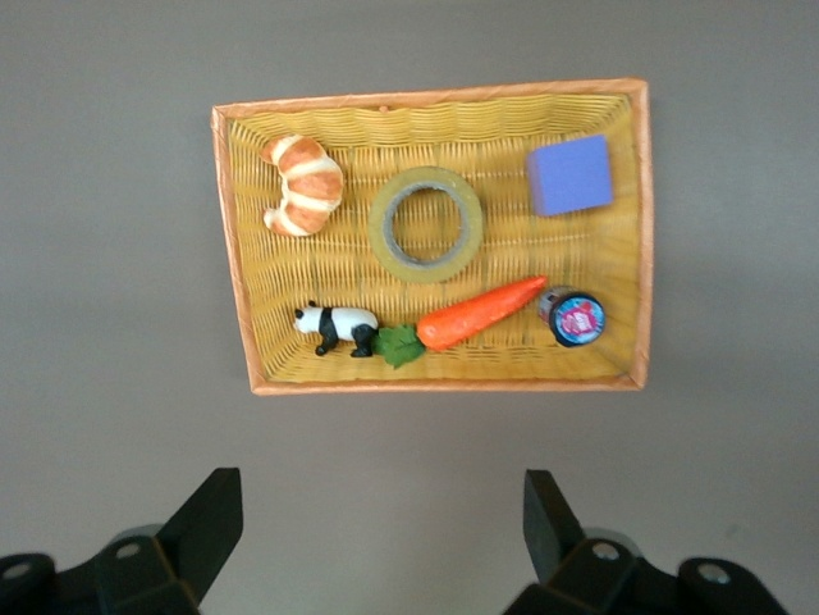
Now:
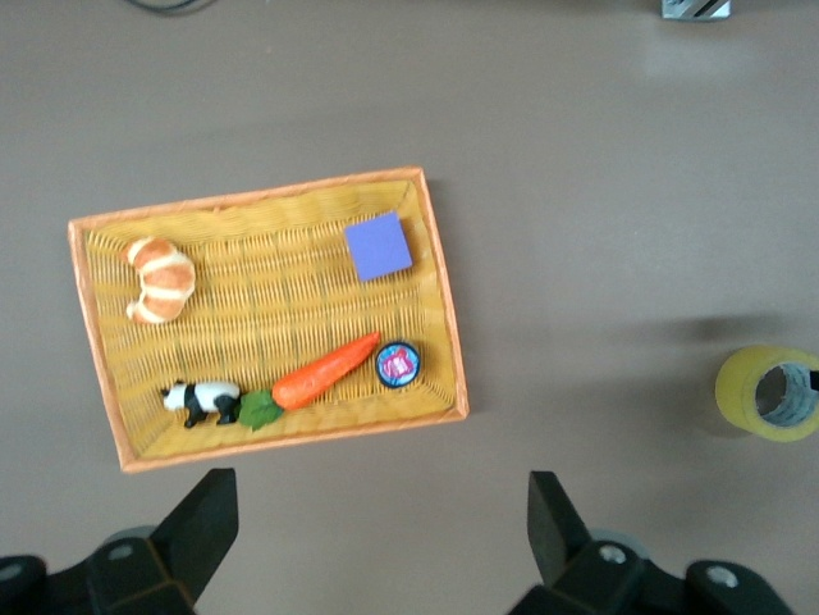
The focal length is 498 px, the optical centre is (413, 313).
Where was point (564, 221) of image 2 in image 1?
[795, 166]
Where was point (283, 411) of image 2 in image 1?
[424, 351]
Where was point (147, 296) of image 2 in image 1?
[291, 204]
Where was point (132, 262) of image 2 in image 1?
[276, 162]
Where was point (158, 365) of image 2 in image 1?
[289, 282]
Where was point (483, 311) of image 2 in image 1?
[667, 266]
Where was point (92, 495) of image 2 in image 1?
[212, 407]
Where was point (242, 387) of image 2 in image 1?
[379, 318]
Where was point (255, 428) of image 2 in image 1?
[396, 366]
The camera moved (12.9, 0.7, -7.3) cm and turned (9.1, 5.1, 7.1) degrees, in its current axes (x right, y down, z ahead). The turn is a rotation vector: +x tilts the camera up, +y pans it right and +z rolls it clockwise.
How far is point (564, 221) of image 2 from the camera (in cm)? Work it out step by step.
Match in image 1: (795, 166)
Lens distortion: small
Corrected for the turn = (795, 166) rotated by (-9.1, -5.1, -7.1) degrees = (702, 216)
Parallax in x = 702 − 564 = 138 px
Pixels from centre = 702 − 413 = 289 px
Depth = (focal length × move right − pixels from centre × move ahead) ÷ parallax = (498 × 12.9 − 289 × (-7.3)) ÷ 138 = (6424.2 − (-2109.7)) ÷ 138 = 8533.9 ÷ 138 = 61.8 cm
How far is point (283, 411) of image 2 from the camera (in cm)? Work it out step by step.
Match in image 1: (424, 351)
Lens distortion: small
Corrected for the turn = (424, 351) rotated by (-9.1, -5.1, -7.1) degrees = (389, 433)
Parallax in x = 389 − 283 = 106 px
Pixels from centre = 389 − 413 = -24 px
Depth = (focal length × move right − pixels from centre × move ahead) ÷ parallax = (498 × 12.9 − (-24) × (-7.3)) ÷ 106 = (6424.2 − 175.2) ÷ 106 = 6249 ÷ 106 = 59.0 cm
